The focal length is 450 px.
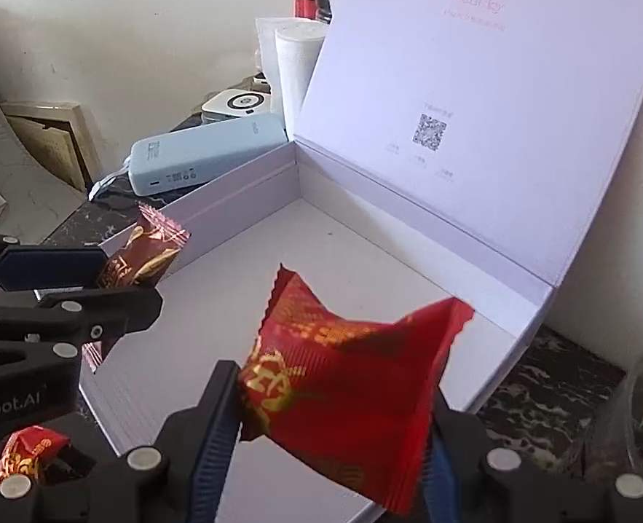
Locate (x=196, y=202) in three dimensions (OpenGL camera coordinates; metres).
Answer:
(-0.087, 0.041, -0.305)

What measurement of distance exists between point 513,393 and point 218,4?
0.573 metres

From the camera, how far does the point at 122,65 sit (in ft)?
2.205

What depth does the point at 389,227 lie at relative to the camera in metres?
0.309

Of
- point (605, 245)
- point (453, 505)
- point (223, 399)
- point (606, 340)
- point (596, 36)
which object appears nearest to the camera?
point (453, 505)

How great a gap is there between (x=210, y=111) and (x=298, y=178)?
18.3 centimetres

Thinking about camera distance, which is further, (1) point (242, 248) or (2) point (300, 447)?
(1) point (242, 248)

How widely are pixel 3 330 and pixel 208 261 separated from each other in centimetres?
22.7

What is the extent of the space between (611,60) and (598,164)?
0.191ft

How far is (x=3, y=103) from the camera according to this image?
909mm

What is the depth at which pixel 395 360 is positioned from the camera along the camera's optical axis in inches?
3.65

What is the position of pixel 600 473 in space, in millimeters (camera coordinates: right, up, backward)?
(102, -78, -128)

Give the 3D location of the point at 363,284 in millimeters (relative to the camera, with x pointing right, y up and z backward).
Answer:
(28, -16, -305)

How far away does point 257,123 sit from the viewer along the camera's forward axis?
420mm

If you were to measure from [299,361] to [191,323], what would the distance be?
207 mm

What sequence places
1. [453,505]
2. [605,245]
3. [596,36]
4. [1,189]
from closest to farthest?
1. [453,505]
2. [596,36]
3. [605,245]
4. [1,189]

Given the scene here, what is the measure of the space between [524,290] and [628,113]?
11.7 centimetres

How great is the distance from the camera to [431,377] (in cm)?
9.1

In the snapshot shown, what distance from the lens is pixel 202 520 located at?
7.2 centimetres

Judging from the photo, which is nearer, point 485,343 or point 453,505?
point 453,505

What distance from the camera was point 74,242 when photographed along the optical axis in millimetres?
357

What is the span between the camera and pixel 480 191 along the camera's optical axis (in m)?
0.246

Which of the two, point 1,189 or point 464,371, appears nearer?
point 464,371
